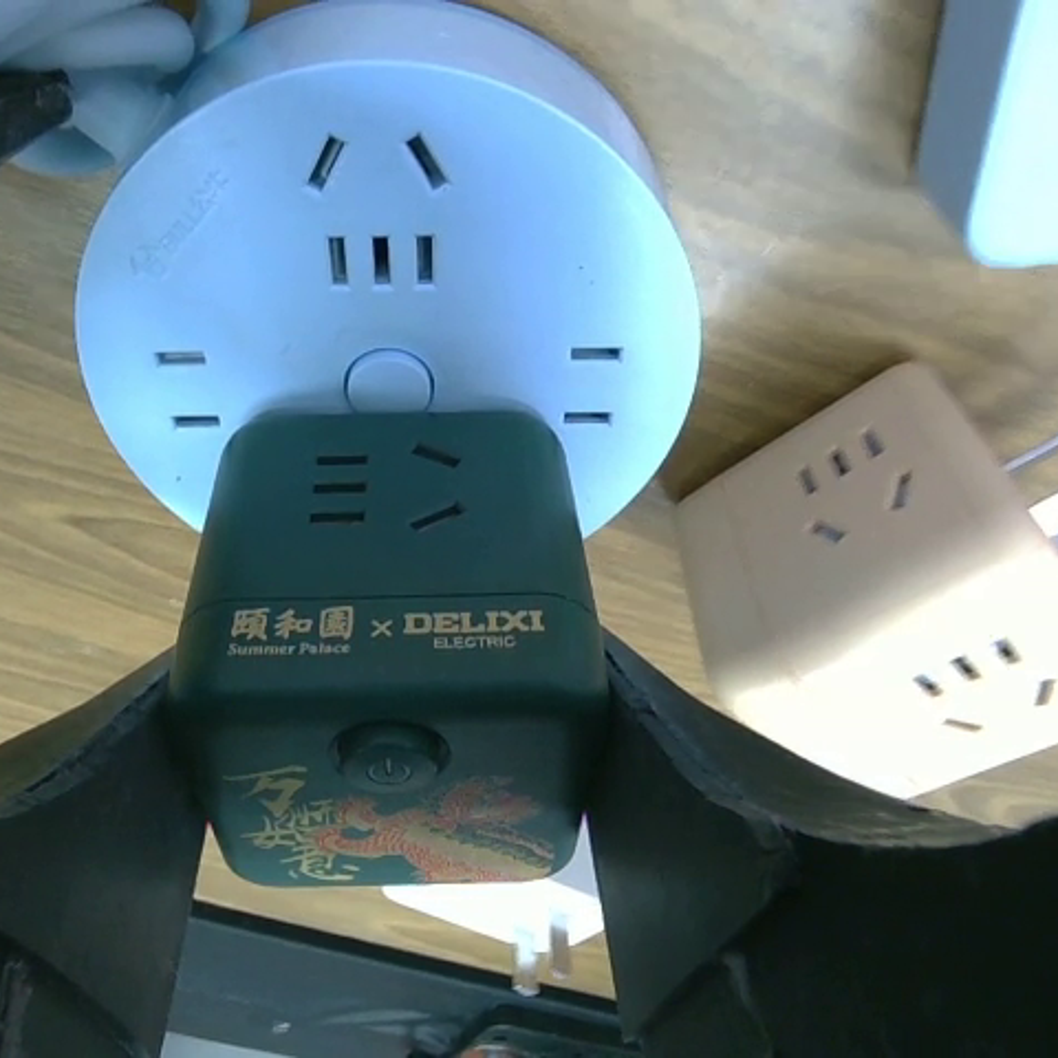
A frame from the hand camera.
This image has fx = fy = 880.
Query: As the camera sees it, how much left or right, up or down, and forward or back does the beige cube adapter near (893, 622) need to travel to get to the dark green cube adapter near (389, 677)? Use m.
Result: left 0.079 metres; down 0.004 metres; back 0.031 metres
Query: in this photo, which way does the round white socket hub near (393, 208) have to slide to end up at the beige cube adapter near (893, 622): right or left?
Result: right
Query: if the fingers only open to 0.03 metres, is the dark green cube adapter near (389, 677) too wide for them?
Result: yep
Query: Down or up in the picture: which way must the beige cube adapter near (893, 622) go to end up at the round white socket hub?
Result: up
